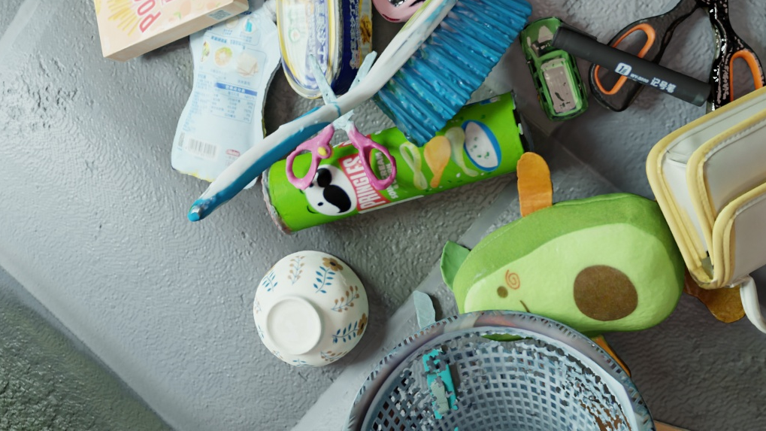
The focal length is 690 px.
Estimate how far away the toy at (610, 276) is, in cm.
57.9
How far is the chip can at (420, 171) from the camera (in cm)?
61.4
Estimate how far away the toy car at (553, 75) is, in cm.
59.3
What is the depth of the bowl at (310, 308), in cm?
65.8
